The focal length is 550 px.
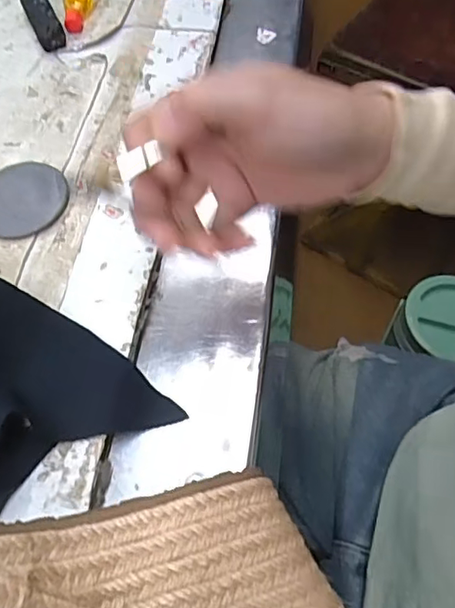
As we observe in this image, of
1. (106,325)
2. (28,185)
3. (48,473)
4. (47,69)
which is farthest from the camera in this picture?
(47,69)

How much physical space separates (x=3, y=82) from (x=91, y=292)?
19.7 cm

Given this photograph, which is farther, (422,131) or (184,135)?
(422,131)

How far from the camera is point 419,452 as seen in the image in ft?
1.247

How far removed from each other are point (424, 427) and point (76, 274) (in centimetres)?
25.4

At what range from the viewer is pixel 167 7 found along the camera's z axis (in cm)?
41.9

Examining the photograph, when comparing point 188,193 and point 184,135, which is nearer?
point 184,135

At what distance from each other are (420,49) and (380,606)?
0.704 metres

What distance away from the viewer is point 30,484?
264 mm

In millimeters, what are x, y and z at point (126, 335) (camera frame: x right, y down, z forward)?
(-55, 16, 296)

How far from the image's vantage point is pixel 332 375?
48.0 centimetres

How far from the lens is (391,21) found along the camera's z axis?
2.543 feet

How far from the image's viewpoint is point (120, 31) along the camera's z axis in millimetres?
402

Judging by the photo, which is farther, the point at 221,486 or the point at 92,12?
the point at 92,12

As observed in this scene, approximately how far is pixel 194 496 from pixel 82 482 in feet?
0.203

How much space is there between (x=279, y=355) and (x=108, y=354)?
0.234 meters

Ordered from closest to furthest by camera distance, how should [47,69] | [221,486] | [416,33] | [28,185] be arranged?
1. [221,486]
2. [28,185]
3. [47,69]
4. [416,33]

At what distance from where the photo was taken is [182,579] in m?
0.216

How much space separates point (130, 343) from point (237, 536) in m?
0.111

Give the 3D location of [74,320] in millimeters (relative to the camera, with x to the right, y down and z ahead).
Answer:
(-83, 8, 298)

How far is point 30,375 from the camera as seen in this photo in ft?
0.908

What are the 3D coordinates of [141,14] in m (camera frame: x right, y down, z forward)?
(-0.070, -0.236, 0.418)

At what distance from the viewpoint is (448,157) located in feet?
0.856
